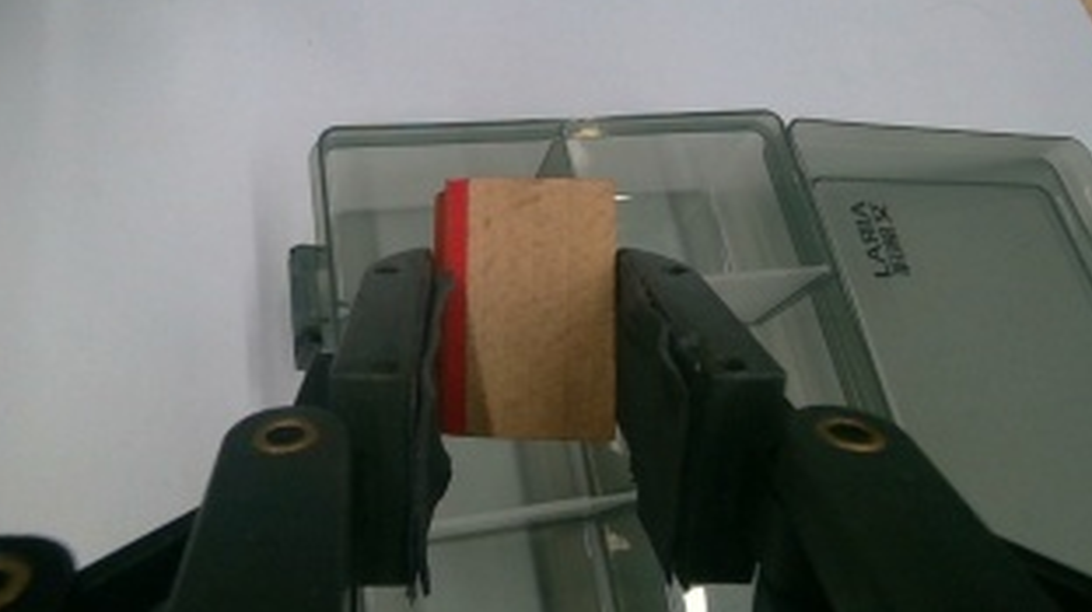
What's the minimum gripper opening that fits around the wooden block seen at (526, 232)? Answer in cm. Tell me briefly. Maybe 1.9 centimeters.
